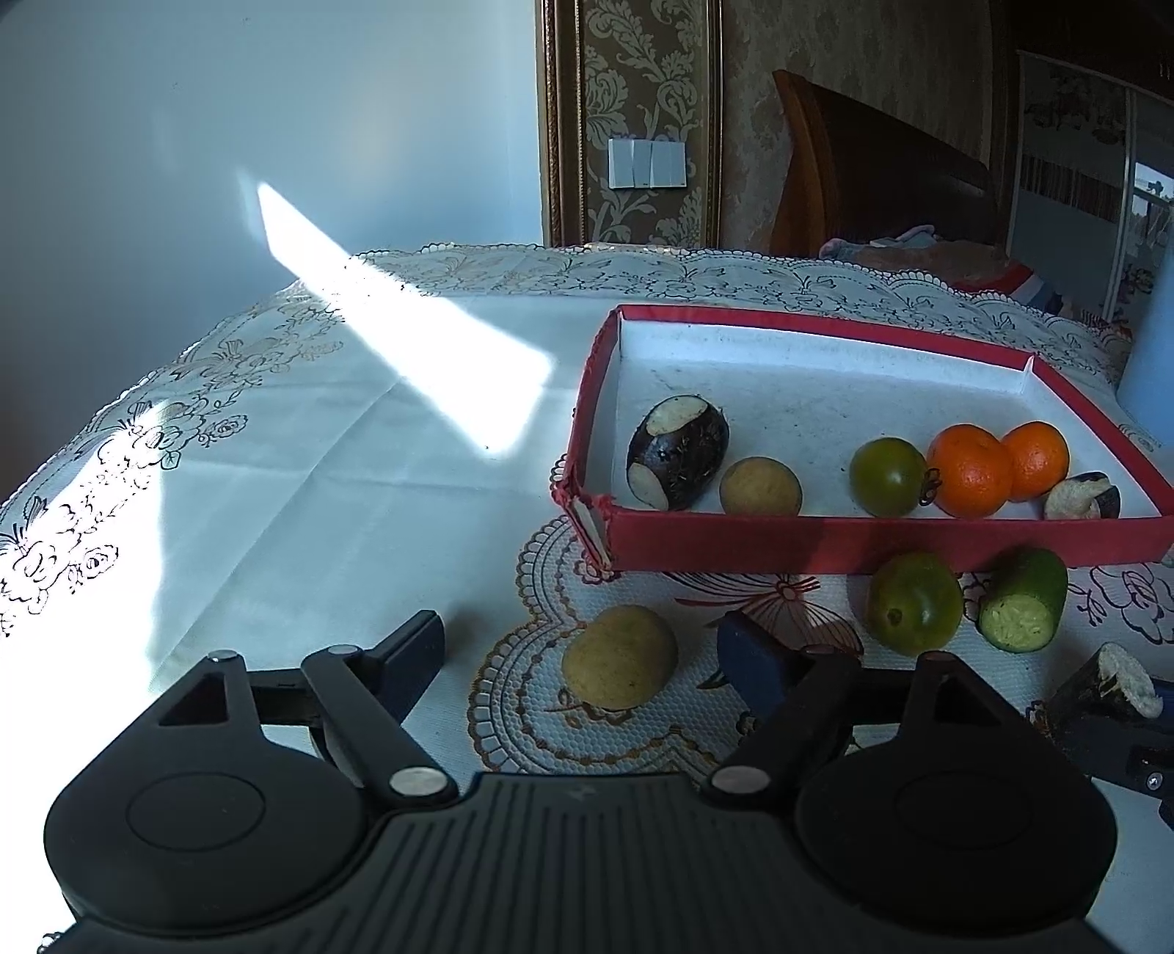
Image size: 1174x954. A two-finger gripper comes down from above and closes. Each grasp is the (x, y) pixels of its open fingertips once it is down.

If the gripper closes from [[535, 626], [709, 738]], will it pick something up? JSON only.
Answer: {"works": true}

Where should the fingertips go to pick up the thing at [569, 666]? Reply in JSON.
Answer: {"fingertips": [[555, 729], [674, 624]]}

